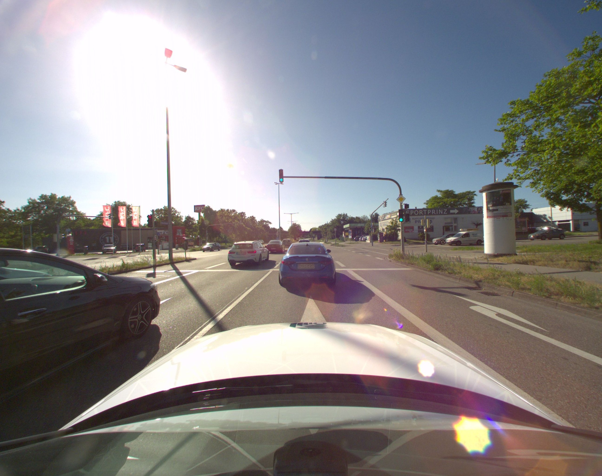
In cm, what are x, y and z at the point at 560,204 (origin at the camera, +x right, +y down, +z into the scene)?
(2391, -292, 2108)

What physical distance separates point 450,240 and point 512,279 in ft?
86.8

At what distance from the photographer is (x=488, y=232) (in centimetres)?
1281

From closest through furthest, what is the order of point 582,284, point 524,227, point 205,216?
point 582,284 < point 524,227 < point 205,216

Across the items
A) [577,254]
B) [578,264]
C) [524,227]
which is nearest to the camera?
[578,264]

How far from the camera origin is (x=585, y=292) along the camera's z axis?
4.64 metres

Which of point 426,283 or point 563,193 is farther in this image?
point 563,193

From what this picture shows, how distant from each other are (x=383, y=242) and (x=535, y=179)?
28.5m

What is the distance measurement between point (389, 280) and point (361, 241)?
4843cm

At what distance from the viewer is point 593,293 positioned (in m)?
5.02

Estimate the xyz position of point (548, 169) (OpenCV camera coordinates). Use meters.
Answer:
(15.87, -4.29, 14.67)

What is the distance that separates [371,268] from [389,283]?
11.9ft

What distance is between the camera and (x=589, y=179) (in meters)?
9.04

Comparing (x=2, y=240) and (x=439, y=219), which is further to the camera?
(x=2, y=240)

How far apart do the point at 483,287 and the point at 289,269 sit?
5897mm

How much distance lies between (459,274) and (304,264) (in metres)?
6.01

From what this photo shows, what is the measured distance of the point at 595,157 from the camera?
303 inches

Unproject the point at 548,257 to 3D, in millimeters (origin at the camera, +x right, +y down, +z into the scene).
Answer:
(10440, 899, 9678)

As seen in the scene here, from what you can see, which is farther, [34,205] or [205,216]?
[34,205]

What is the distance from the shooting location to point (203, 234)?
194ft

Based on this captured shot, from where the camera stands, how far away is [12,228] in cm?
5987

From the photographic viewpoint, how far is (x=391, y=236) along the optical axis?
145 feet

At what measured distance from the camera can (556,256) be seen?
9672 mm
